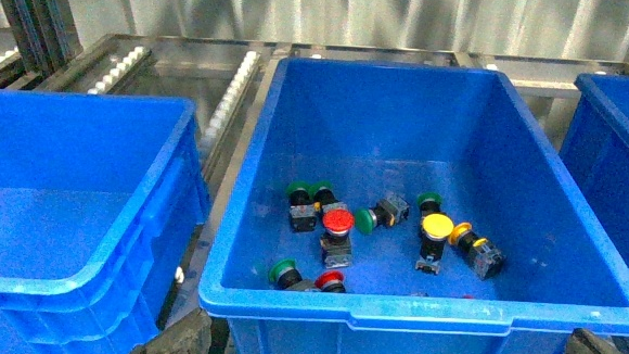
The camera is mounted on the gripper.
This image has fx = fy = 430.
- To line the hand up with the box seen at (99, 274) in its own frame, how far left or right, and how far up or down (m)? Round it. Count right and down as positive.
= -0.21, 0.14
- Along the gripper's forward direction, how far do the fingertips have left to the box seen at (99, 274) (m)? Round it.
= 0.22
